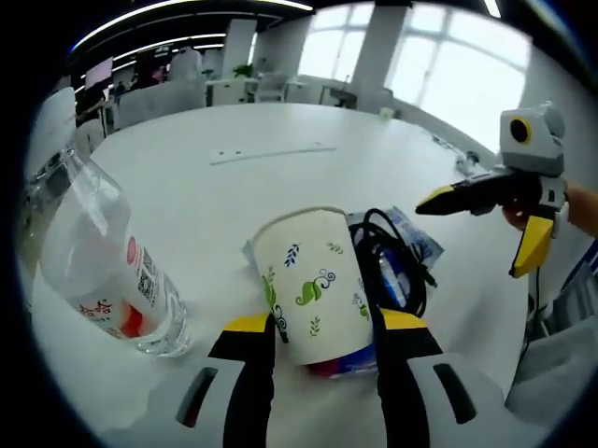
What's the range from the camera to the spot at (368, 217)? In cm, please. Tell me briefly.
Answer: 18.7 cm or so.
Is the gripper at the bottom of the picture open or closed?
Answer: It is partly open, with its fingers on either side of a patterned white object.
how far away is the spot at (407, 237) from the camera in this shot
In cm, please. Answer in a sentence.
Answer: It's roughly 23.8 cm from the lens.
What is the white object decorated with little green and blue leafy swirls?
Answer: A paper cup
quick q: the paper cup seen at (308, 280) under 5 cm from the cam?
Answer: No
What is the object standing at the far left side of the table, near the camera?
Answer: A clear bottle
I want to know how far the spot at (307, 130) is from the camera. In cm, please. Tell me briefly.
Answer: Depth: 52.5 cm.
